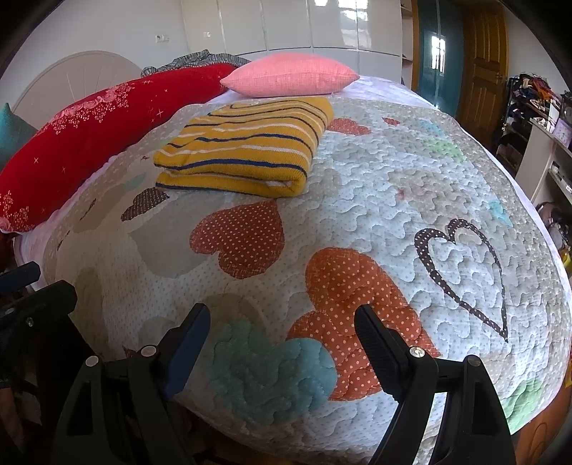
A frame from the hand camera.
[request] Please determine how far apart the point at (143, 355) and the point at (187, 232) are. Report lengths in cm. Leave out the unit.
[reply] 15.4
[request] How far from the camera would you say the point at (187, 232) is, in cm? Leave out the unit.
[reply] 20.2
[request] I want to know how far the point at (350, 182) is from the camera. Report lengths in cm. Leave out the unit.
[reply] 23.4
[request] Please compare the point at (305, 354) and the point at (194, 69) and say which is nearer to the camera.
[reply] point at (305, 354)
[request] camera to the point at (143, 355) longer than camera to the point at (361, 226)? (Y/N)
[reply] N
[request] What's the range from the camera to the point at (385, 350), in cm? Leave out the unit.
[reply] 7.5
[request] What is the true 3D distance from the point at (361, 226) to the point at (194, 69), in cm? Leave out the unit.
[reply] 99.0
